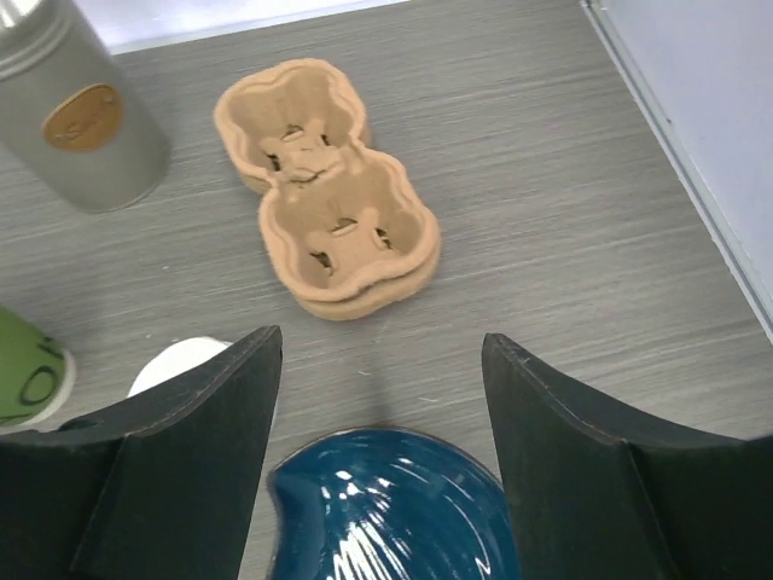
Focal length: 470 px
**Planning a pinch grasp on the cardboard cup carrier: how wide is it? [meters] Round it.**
Something like 0.10 m.

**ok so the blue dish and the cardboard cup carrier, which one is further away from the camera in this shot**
The more distant is the cardboard cup carrier.

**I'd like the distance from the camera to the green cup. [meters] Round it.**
Close to 0.30 m.

